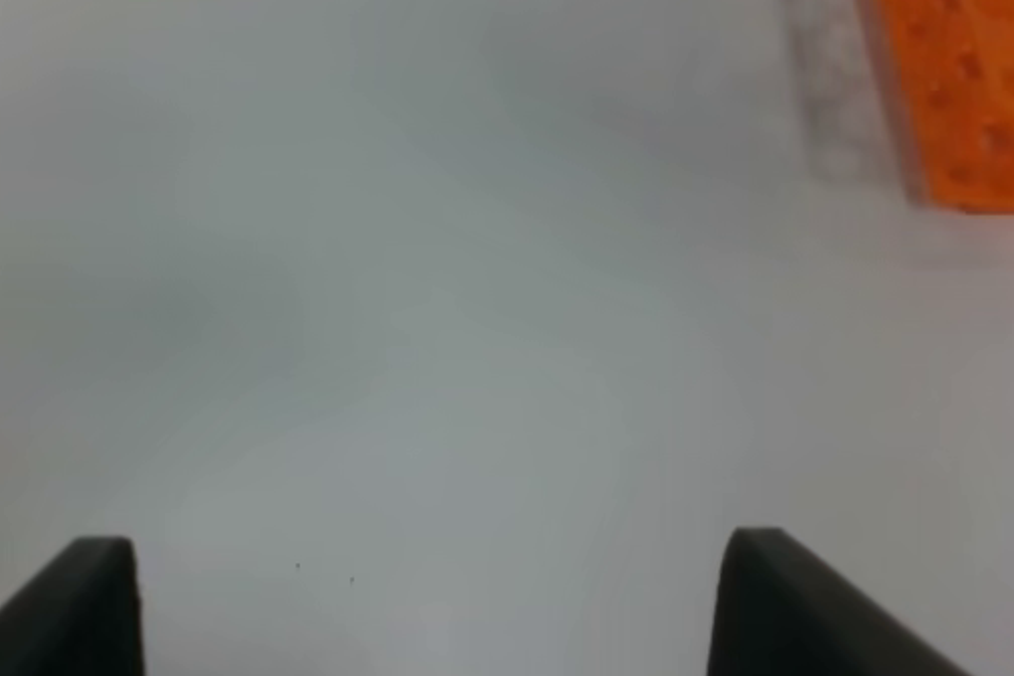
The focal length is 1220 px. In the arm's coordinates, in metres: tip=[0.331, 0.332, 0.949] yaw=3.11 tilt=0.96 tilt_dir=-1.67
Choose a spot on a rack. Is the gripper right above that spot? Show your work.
Rack: at (950, 57)
Spot straight below the gripper: below the image
Gap right in the image ~ 0.223 m
Gap up in the image ~ 0.282 m
Image right, in the arm's axes = (cos(yaw), sin(yaw)) = (cos(3.11), sin(3.11)) = (-1.000, 0.032)
Image up, in the arm's axes = (-sin(yaw), cos(yaw)) = (-0.032, -1.000)
Move = gap right * image right + gap up * image up = 0.223 * (-1.000, 0.032) + 0.282 * (-0.032, -1.000) = (-0.232, -0.275) m
Goal = tip + move = (0.331, 0.332) + (-0.232, -0.275) = (0.099, 0.057) m
Distance to move = sqrt((-0.232)**2 + (-0.275)**2) = 0.360 m
Lined up (within 0.02 m)? 0.360 >= 0.02, so no
